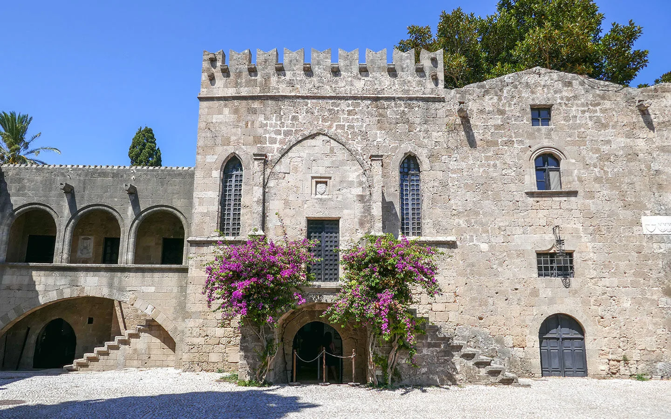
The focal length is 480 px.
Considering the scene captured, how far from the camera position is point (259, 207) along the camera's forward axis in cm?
1405

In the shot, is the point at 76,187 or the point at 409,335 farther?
the point at 76,187

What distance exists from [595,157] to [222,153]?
11.6 metres

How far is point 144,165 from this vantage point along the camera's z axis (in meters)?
26.6

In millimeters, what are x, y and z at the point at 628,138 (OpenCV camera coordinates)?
(9102, -2219, 14797)

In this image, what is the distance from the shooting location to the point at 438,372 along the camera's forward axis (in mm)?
12320

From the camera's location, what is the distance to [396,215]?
14.5 metres

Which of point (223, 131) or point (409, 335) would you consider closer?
point (409, 335)

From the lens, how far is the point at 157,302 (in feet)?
50.0

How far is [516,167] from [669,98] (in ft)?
17.5

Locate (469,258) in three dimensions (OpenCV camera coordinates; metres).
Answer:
(4.02, 1.46, 14.27)

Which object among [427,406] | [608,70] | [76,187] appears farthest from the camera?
[608,70]

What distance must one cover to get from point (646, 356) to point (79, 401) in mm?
14706

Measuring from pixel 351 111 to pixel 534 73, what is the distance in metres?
6.00

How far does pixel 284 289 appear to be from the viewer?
12609 millimetres

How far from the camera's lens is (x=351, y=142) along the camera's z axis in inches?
584

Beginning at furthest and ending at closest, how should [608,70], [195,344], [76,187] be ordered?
[608,70]
[76,187]
[195,344]

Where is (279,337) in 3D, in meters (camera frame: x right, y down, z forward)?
(-1.61, 3.72, 13.81)

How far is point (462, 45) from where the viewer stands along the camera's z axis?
21516 millimetres

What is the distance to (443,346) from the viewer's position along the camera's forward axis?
40.9 ft

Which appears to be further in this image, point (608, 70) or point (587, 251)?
point (608, 70)

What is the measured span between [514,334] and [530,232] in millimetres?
3036

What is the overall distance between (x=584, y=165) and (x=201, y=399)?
12.7m
